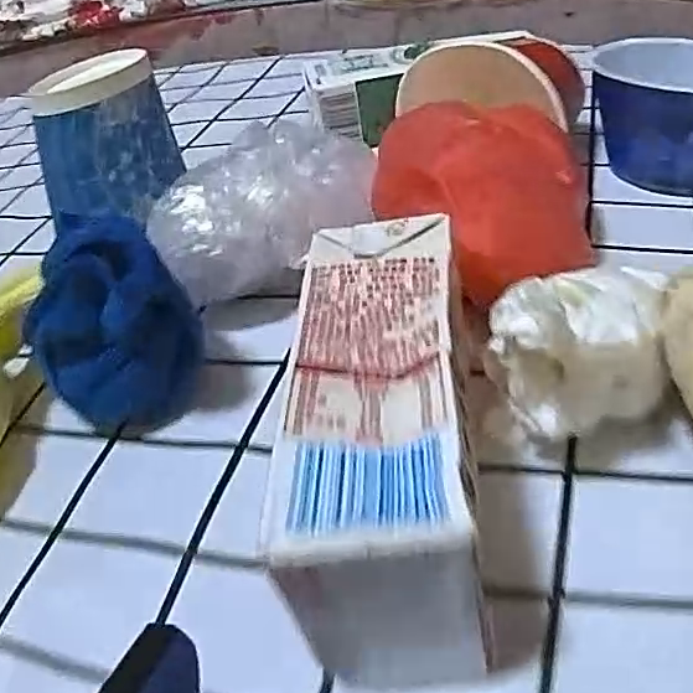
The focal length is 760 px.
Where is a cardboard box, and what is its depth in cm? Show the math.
Location: (368, 508)
Edge pixels: (270, 465), (470, 446)
Span in pixels = sqrt((470 - 270)^2 + (465 - 446)^2) = 201 px
Physical span ≈ 3.6 cm
Depth = focal length * physical span / span in pixels = 760 * 3.6 / 201 = 13.6 cm
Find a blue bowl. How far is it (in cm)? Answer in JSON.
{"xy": [678, 105], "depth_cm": 26.9}
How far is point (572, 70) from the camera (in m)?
0.310
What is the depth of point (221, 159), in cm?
24.9
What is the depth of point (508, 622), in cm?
16.1
